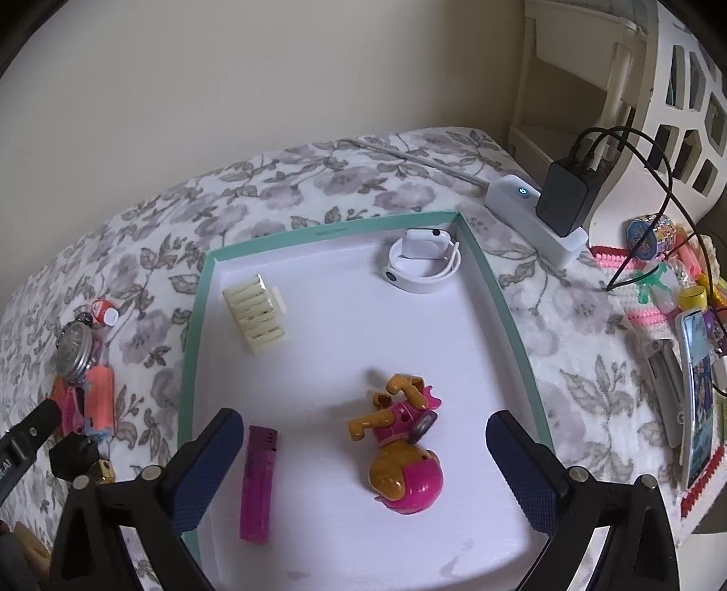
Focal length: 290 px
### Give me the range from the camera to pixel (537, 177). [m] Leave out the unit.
0.399

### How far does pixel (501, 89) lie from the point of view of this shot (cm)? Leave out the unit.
38.1

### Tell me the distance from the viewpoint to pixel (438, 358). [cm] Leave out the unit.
19.8

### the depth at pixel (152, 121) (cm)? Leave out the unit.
31.3

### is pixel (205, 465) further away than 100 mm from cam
No.

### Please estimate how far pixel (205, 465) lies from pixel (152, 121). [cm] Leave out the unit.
50.3

